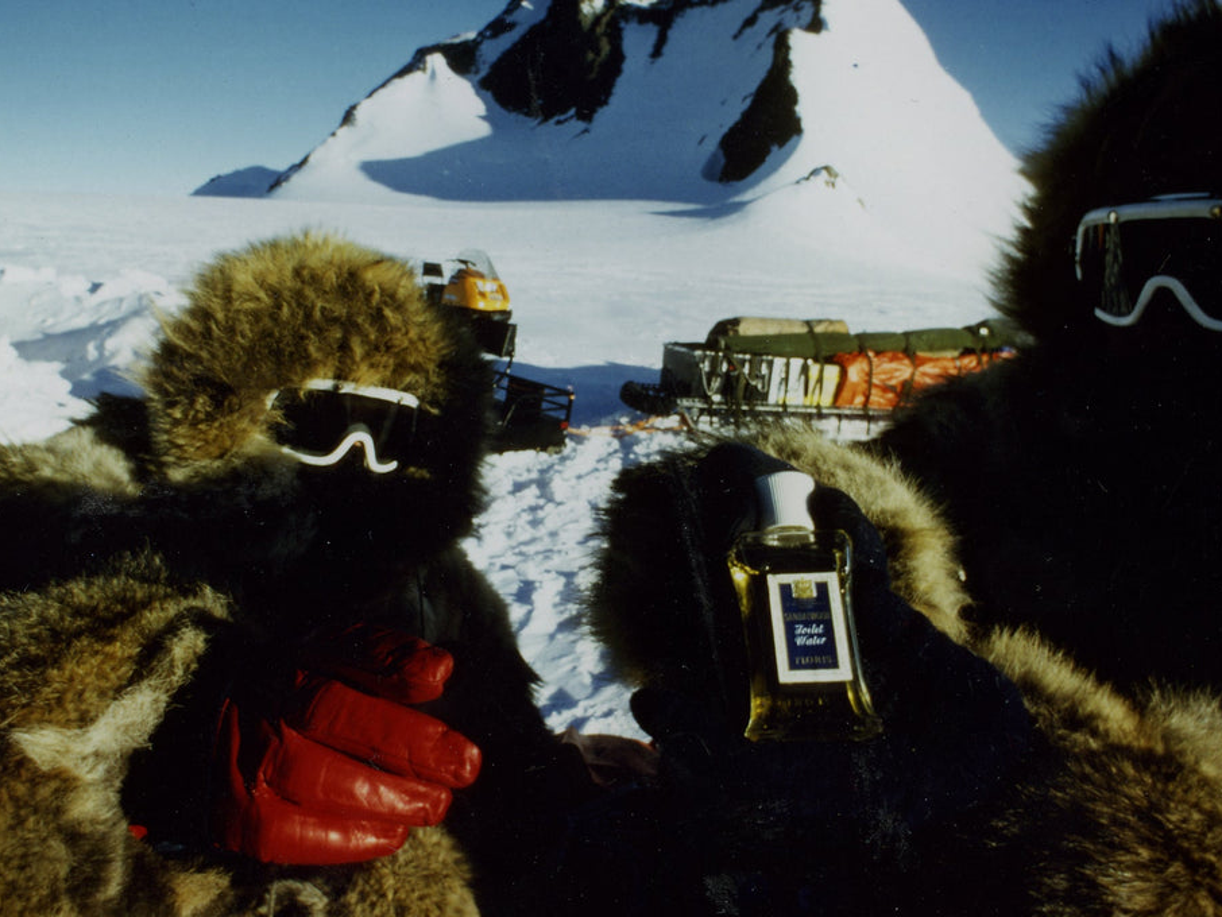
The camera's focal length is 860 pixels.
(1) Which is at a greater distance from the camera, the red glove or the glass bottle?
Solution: the red glove
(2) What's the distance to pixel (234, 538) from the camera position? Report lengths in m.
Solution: ~0.626 m
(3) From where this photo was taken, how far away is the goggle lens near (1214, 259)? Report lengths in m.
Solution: ~0.475 m
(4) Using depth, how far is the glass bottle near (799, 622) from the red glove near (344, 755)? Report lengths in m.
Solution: ~0.278 m
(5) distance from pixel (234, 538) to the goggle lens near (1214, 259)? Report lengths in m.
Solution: ~0.645 m
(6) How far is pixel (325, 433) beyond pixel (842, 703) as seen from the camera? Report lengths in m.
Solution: ~0.254 m
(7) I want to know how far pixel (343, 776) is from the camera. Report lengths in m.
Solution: ~0.491 m
